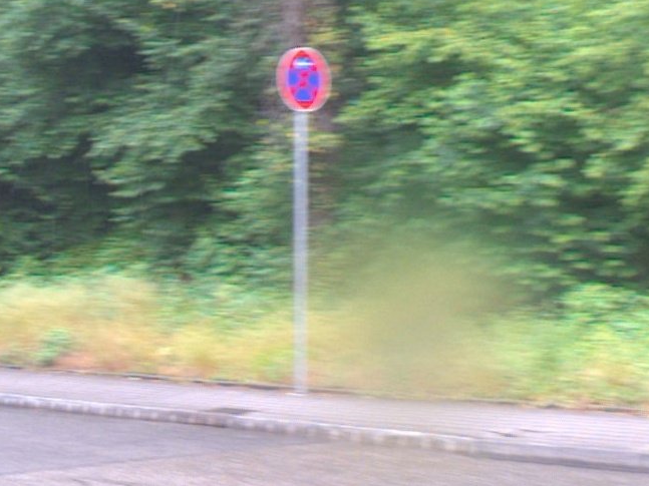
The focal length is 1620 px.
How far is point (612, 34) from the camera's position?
16.9 meters

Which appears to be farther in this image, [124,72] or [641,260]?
[124,72]

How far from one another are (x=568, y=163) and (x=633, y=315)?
5.82 ft

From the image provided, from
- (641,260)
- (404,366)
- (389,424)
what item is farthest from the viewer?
(641,260)

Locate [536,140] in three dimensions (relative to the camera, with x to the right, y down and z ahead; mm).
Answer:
(2258, -1045, 17191)

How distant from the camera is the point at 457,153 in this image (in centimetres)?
1789

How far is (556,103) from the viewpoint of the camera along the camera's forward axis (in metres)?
17.4

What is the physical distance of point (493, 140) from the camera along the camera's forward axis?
17474 mm

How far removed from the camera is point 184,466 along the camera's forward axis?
11.8 meters

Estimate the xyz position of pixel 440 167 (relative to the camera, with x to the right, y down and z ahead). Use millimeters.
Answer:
(1267, -778, 17573)

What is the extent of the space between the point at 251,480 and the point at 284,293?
9807mm

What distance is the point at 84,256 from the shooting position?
1040 inches

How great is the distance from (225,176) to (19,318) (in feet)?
14.6

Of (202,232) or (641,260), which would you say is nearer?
(641,260)

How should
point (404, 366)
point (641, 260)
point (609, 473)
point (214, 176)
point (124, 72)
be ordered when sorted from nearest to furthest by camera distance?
point (609, 473)
point (404, 366)
point (641, 260)
point (214, 176)
point (124, 72)

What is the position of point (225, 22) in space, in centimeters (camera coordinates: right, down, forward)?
(-141, -300, 2317)

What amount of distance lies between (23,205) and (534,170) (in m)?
11.7

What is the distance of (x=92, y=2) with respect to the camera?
947 inches

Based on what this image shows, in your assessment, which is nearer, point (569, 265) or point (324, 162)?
point (569, 265)

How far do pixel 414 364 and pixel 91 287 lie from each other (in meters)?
8.11

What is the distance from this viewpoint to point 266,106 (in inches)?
900

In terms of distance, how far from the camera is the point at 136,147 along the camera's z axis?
22385mm

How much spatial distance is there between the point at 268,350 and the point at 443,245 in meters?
2.95
